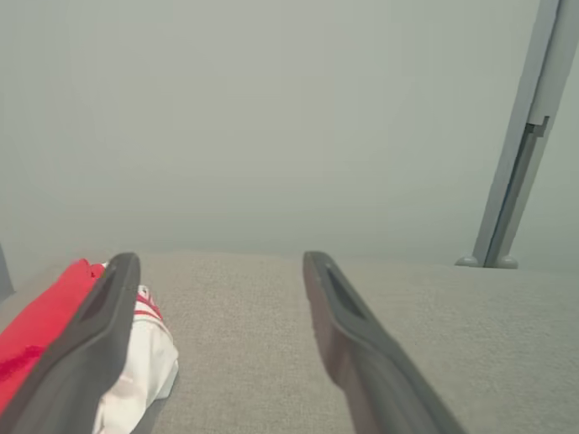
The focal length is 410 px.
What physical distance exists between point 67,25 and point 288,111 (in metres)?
0.394

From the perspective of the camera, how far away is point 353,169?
765 millimetres

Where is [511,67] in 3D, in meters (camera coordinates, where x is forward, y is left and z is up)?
(0.713, -0.347, 0.236)

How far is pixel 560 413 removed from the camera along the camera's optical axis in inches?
11.98

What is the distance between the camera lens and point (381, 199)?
0.788m

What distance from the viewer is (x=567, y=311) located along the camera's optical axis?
0.438m

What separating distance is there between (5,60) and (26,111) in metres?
0.089

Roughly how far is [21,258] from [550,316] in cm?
90.2

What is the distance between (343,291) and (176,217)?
727 millimetres

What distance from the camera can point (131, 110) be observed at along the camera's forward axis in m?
0.704

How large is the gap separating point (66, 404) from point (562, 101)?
860 mm

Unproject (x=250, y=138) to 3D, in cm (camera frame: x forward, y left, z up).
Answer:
(73.5, 7.0, 13.7)

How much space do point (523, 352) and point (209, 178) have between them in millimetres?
553

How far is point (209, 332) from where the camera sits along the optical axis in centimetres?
35.9

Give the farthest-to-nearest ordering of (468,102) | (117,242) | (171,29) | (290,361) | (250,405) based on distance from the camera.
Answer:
(117,242) > (468,102) > (171,29) > (290,361) > (250,405)

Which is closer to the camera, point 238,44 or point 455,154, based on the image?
point 238,44

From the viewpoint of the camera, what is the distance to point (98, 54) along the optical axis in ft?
2.186

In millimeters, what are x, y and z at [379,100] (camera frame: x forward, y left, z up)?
(723, -146, 192)

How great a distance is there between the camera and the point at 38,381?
60mm

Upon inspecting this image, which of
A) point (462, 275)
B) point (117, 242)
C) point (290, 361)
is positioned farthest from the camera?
point (117, 242)

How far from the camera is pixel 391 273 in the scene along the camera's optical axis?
1.621ft

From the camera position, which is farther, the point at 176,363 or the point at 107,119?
the point at 107,119
